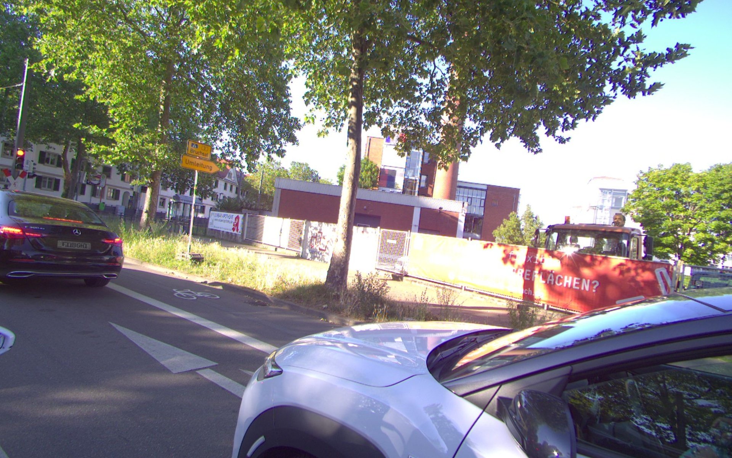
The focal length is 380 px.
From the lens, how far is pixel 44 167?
47.1m

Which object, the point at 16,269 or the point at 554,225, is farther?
the point at 554,225

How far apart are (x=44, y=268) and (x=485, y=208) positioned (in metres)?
62.2

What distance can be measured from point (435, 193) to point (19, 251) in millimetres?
52496

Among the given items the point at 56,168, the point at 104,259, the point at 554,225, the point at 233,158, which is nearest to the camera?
the point at 104,259

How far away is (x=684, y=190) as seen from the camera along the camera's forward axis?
2341 cm

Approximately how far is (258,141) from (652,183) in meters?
25.3

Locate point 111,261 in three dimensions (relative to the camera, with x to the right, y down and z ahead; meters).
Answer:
(-4.12, 0.34, 6.04)

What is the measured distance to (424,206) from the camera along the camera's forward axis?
29.4 m

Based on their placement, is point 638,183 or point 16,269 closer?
point 16,269

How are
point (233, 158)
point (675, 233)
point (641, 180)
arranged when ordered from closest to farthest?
point (233, 158) → point (675, 233) → point (641, 180)

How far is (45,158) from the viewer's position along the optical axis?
47.0 metres

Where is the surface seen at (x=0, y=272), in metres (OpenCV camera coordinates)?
(-4.90, 0.42, 5.03)

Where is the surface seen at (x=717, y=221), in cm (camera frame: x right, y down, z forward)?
(2076, -101, 2230)

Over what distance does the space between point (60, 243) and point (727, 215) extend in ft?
99.9

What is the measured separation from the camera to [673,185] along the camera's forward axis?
78.6 feet

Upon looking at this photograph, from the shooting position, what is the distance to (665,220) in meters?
24.4

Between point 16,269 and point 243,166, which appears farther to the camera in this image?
point 243,166

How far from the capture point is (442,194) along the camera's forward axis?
54.5 metres

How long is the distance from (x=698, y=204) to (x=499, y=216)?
39.5m

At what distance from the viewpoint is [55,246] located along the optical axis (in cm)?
544

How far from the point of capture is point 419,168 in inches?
2152

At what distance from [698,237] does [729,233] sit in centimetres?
190
